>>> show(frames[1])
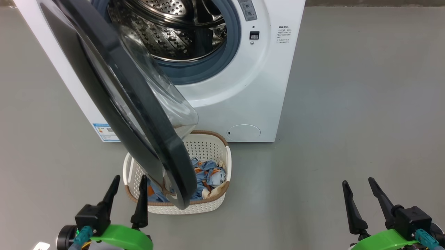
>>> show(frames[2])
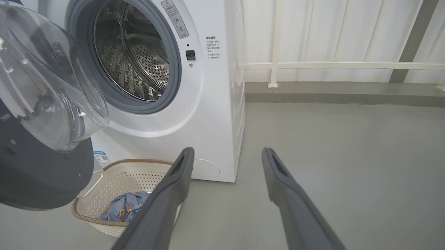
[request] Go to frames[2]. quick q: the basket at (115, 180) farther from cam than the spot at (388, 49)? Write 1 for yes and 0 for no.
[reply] 0
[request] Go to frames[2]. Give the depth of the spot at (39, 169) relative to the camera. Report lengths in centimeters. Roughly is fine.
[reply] Maybe 23 centimeters.
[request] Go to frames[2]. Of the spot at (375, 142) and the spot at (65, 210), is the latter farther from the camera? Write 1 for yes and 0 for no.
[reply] 0
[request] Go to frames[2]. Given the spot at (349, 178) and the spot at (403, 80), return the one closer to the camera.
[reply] Looks like the spot at (349, 178).
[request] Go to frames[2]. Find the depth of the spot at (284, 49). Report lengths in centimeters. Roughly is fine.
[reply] The camera is 113 centimeters from the spot at (284, 49).
